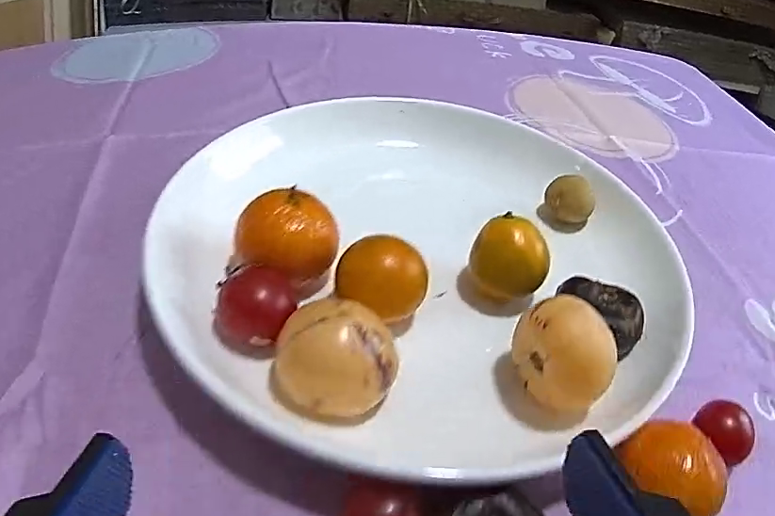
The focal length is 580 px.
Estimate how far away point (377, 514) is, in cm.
17.4
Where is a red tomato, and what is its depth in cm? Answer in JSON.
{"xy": [725, 421], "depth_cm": 20.0}
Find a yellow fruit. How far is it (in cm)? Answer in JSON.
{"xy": [511, 255], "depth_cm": 25.0}
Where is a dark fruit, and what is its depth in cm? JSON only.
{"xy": [616, 302], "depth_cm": 23.9}
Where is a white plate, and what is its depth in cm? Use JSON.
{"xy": [417, 170], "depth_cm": 34.5}
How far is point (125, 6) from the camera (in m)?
1.157
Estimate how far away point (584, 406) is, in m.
0.211
